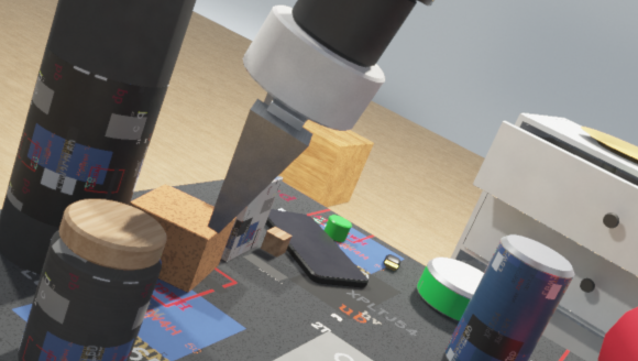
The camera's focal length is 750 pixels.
Q1. Please estimate how far pixel (347, 348) lies from the cube at (275, 241). A rough figure will do. Answer in a sentence.
A1. The distance of pixel (347, 348) from the cube at (275, 241) is about 6 inches.

Q2. Which has the larger depth value, the box at (185, 236) or the cylinder at (338, 228)? Answer in a sentence.
A2. Given the box at (185, 236) and the cylinder at (338, 228), the farther one from the lens is the cylinder.

Q3. What depth does the camera see the can at (448, 286) at? A rough figure will do. Answer in a sentence.
A3. Measured from the camera, the can at (448, 286) is 29 inches away.

Q4. Measure how much further back the cube at (275, 241) is relative to pixel (163, 212). A rough figure will do. Answer in a sentence.
A4. The additional distance from the camera to the cube at (275, 241), beyond pixel (163, 212), is 5 inches.

Q5. What's the camera's distance to pixel (61, 83)? A rough figure will do. Answer in a sentence.
A5. Along the camera's viewing axis, pixel (61, 83) is 20 inches out.

Q6. Estimate how far from the lens pixel (347, 348) is. A rough figure will do. Answer in a sentence.
A6. The distance between the lens and pixel (347, 348) is 24 inches.

Q7. Pixel (516, 177) — depth? A rough figure will do. Answer in a sentence.
A7. From the lens, pixel (516, 177) is about 56 inches away.

Q8. i need the depth for pixel (323, 198)
A rough figure will do. Answer in a sentence.
A8. Seen from the camera, pixel (323, 198) lies at a depth of 114 inches.

